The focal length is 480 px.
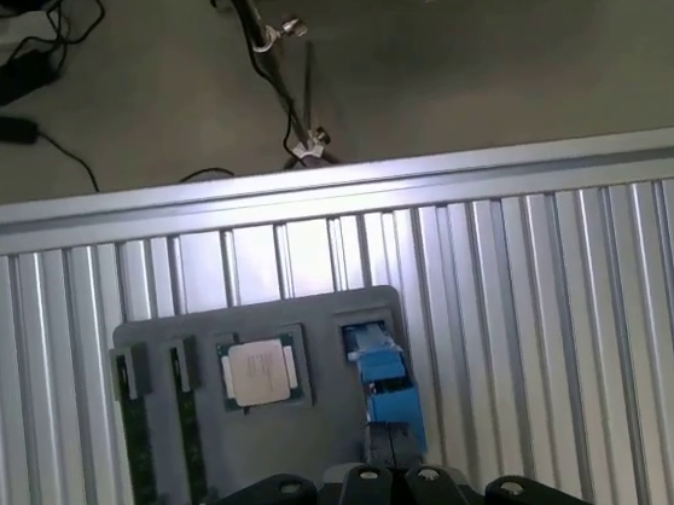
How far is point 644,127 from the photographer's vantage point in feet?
3.867

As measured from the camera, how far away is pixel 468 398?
0.338 meters

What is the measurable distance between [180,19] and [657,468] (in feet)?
4.349

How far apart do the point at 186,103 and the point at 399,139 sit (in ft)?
1.791

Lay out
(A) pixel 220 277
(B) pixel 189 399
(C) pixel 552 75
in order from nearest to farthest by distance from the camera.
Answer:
1. (B) pixel 189 399
2. (A) pixel 220 277
3. (C) pixel 552 75

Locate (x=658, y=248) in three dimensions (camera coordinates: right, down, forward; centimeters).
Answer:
(23.6, -0.3, 33.9)

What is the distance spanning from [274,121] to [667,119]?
39.31 inches

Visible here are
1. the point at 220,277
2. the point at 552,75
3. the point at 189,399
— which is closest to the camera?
the point at 189,399

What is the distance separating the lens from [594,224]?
1.119ft

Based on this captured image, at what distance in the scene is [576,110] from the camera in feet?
3.881

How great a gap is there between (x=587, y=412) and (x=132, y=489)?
1.042 ft

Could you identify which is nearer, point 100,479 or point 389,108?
point 100,479

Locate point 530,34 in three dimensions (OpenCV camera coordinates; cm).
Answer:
(49.9, -56.1, 119.9)

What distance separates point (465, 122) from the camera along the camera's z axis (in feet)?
3.896

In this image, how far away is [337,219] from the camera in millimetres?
348

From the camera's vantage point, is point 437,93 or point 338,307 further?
point 437,93

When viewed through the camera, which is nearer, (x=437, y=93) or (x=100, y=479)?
(x=100, y=479)

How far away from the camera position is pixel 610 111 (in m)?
1.181

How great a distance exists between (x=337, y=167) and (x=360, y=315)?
111 millimetres

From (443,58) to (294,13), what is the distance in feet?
1.316

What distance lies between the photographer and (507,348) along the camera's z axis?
338 millimetres

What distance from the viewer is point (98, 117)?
1211 millimetres

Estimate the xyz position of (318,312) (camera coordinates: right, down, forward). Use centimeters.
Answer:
(-1.3, 4.2, 33.5)
